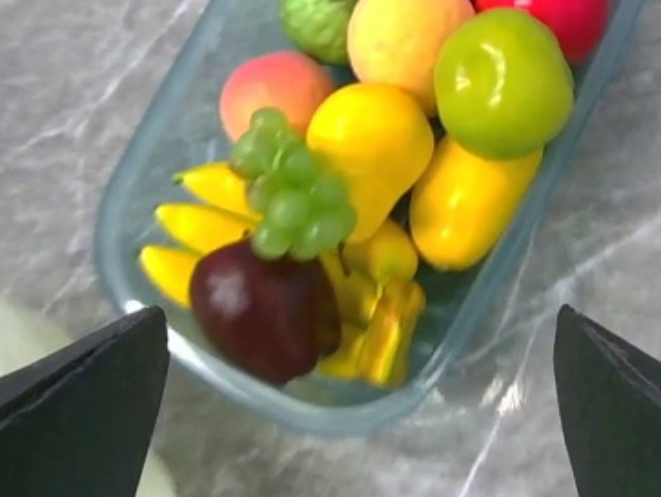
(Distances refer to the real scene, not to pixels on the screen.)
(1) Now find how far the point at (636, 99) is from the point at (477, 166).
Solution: 12.0 cm
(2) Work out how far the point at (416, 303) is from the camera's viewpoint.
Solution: 35.7 cm
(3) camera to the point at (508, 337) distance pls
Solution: 42.3 cm
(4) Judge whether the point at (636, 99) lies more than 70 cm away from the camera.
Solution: No
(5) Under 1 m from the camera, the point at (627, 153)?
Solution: Yes
